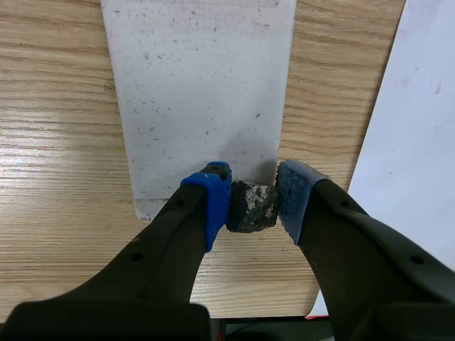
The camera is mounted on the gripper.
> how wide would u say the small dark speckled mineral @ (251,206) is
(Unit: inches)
0.9 in
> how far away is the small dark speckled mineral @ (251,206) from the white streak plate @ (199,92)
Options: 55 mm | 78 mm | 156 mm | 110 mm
55 mm
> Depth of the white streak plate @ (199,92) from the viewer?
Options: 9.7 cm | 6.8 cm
9.7 cm
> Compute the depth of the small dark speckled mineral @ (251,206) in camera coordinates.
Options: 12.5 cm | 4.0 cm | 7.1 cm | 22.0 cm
12.5 cm
